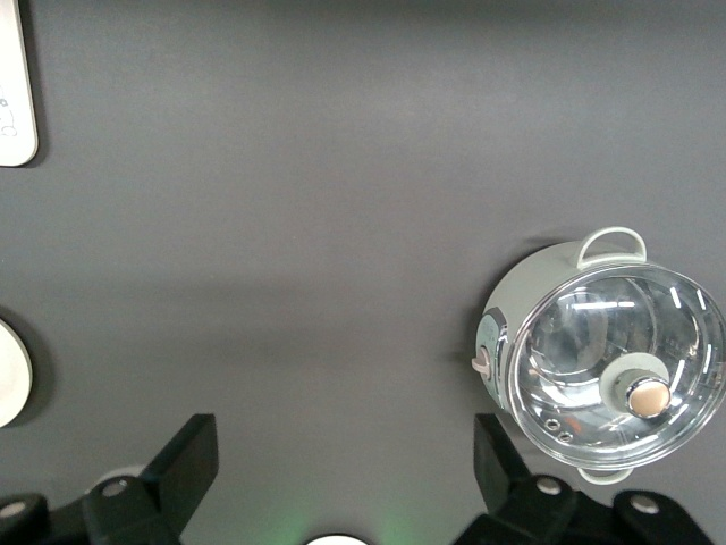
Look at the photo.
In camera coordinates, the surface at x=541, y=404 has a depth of 0.502 metres.
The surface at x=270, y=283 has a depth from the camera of 0.582 metres.
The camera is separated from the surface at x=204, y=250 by 0.572 metres.
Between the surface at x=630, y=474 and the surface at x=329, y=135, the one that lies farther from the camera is the surface at x=630, y=474.
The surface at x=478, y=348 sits 0.551 metres from the camera.
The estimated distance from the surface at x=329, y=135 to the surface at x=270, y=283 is 0.204 metres.
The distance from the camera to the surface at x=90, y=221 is 0.564 metres.
